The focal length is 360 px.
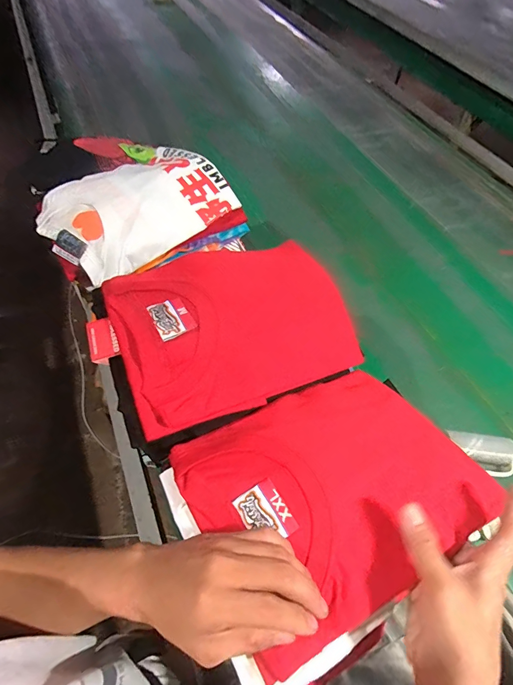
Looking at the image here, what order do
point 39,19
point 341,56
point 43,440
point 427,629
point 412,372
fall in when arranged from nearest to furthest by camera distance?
point 427,629 → point 412,372 → point 43,440 → point 341,56 → point 39,19

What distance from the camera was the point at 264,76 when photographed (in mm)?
1501

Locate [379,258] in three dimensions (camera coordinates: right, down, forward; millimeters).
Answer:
(307, -211, 909)

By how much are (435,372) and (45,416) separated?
1.49 meters

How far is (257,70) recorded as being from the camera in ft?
5.03

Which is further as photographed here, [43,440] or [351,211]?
[43,440]

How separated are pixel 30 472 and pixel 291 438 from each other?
1.42 meters

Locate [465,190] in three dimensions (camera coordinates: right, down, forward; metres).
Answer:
(0.635, -0.461, 1.107)

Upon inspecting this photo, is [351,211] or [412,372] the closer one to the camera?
[412,372]

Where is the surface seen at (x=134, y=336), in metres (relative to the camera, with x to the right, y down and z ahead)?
(-0.132, -0.006, 0.391)

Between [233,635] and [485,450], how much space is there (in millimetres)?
533

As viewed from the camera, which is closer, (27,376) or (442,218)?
(442,218)

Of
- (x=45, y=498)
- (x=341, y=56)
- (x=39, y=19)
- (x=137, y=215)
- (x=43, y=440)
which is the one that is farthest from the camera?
(x=39, y=19)

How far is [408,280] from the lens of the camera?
87.9 centimetres

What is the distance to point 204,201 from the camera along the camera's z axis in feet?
1.96

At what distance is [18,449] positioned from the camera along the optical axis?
143.8 cm

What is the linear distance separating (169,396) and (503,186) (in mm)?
1258

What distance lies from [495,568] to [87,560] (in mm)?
335

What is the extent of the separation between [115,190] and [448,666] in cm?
66.2

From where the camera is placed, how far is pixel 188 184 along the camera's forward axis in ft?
1.95

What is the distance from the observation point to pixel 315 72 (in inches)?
63.34

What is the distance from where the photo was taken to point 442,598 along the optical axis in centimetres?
25.8

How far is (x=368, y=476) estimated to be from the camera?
344 mm
